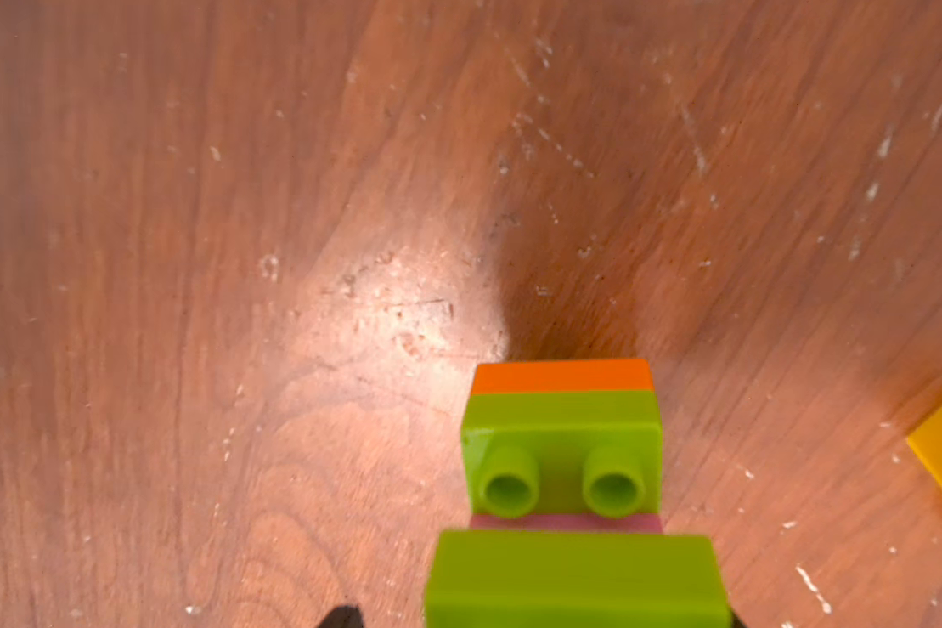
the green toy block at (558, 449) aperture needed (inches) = 0.8
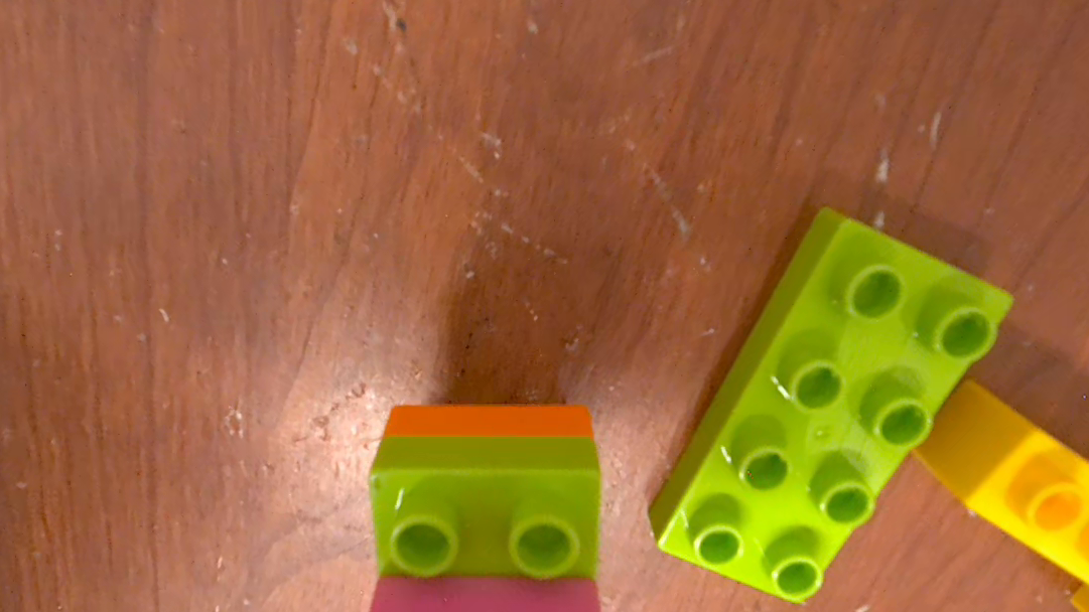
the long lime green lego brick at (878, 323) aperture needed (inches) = 1.3
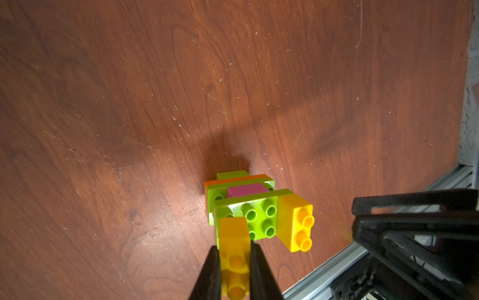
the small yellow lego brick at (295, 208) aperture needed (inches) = 1.0
